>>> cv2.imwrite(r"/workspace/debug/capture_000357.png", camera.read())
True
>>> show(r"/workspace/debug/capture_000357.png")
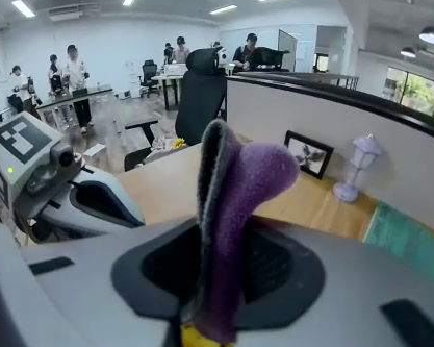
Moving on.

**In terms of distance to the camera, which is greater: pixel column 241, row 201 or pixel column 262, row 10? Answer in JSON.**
{"result": "pixel column 262, row 10"}

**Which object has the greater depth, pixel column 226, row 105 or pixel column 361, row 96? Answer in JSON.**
{"result": "pixel column 226, row 105"}

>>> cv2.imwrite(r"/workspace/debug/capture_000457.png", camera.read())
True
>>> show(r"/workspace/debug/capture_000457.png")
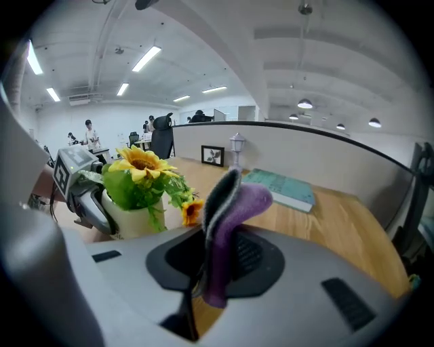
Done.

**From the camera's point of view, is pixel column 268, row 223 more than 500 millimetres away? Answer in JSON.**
{"result": false}

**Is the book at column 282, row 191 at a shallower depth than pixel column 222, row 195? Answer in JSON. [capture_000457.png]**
{"result": false}

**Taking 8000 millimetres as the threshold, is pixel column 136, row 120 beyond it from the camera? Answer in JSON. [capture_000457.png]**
{"result": false}

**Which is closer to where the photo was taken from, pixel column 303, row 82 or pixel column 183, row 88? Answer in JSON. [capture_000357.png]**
{"result": "pixel column 303, row 82"}

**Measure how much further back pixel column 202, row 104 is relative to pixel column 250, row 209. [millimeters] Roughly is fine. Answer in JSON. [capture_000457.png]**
{"result_mm": 4923}

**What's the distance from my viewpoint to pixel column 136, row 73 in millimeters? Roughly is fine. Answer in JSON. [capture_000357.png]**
{"result_mm": 4106}

